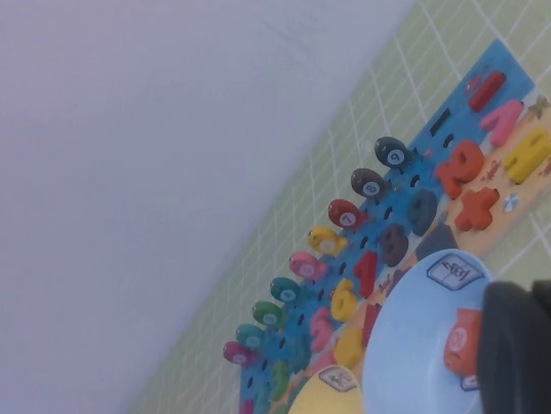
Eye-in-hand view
**Question:** Compare the depth of the spot at (301, 267) and the blue bowl at (419, 367). Which is farther?
**Answer:** The spot at (301, 267).

**Question:** Can you tell how far the spot at (447, 352) is from the camera, in meters? Roughly is fine.
**Answer:** 0.37 m.

**Question:** Please report the distance between the lens and the spot at (335, 203). Give it in meters. Roughly is fine.
**Answer:** 0.58 m.

